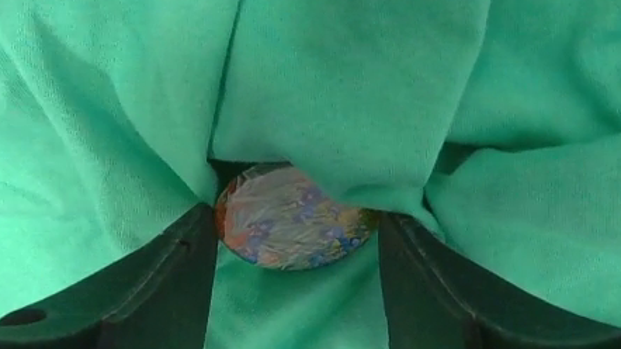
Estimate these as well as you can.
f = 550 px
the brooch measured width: 4 cm
